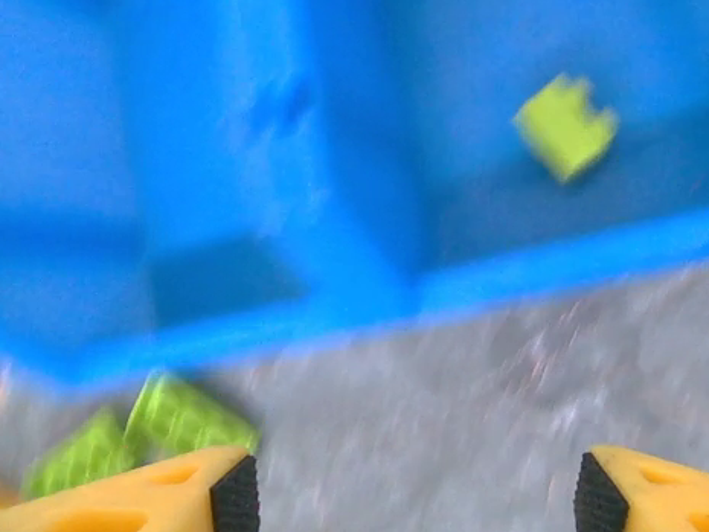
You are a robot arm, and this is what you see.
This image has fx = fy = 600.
- Suppose a robot must pull the small lime-green plastic brick at 566,134, not push it, so it ends up further off-centre in the image. Which side of the small lime-green plastic brick at 566,134 should the gripper hold, left or right? Return JSON.
- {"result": "right"}
- Does moving the small lime-green plastic brick at 566,134 a short way to the right in the image take it farther from the lime green brick at 176,419? Return JSON.
- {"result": "yes"}
